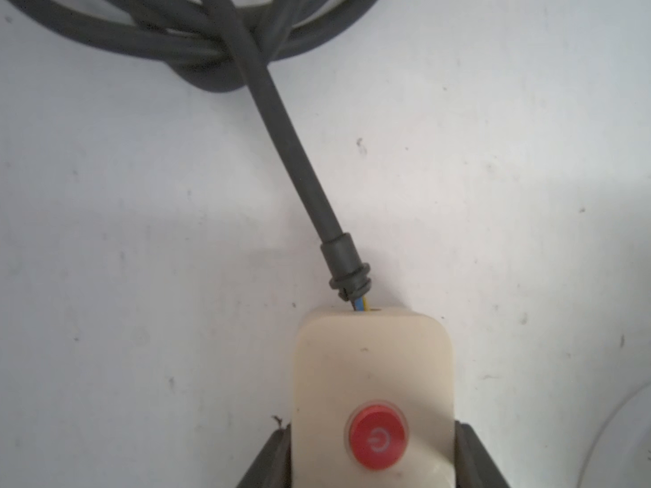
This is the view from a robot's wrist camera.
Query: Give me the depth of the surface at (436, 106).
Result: Looks like 12.1 centimeters.
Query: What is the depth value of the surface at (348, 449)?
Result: The camera is 7.7 centimeters from the surface at (348, 449).
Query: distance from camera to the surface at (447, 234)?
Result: That's 11.6 centimeters.
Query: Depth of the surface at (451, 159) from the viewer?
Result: It's about 11.9 centimeters away.
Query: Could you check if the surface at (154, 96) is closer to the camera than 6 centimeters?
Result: No
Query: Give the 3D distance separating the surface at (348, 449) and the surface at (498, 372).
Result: The distance is about 7.3 centimeters.
